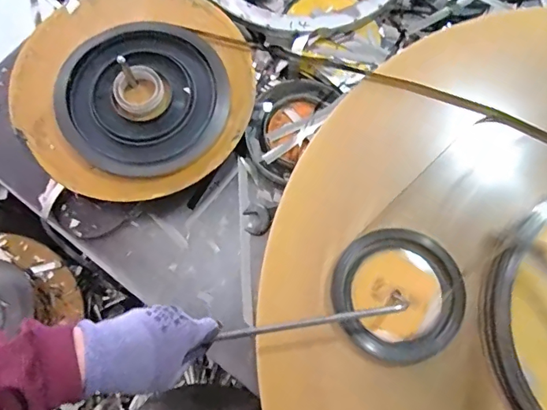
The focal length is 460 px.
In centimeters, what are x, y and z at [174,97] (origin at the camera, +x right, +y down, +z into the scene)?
(-12.1, -13.2, 56.3)

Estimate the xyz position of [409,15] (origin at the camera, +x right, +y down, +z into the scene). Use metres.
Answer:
(0.198, -0.275, 0.665)

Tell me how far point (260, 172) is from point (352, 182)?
0.13m

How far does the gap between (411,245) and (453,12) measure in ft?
1.15

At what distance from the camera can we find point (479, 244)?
0.52 metres

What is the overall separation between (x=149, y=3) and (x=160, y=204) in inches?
10.34

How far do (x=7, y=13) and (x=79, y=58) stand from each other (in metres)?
0.43

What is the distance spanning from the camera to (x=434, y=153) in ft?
1.82

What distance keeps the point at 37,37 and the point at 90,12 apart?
0.07 meters

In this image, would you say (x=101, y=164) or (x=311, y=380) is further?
(x=101, y=164)

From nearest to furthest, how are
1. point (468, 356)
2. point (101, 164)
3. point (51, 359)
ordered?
point (51, 359) < point (468, 356) < point (101, 164)

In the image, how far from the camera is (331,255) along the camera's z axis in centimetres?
51.9

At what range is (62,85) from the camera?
55.8cm

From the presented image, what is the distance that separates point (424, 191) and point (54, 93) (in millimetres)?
460

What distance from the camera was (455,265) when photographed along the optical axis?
51.2 cm

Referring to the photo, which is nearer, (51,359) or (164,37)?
(51,359)

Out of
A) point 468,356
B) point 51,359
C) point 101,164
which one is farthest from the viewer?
point 101,164

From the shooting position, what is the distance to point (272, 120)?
0.61 m

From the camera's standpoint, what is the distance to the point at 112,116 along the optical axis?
21.92 inches

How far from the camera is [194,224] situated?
0.58 metres

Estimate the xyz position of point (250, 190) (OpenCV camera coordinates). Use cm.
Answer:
(-2.9, -1.9, 59.4)

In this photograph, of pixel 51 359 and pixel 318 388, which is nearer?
pixel 51 359

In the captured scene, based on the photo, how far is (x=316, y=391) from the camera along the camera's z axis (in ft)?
1.60
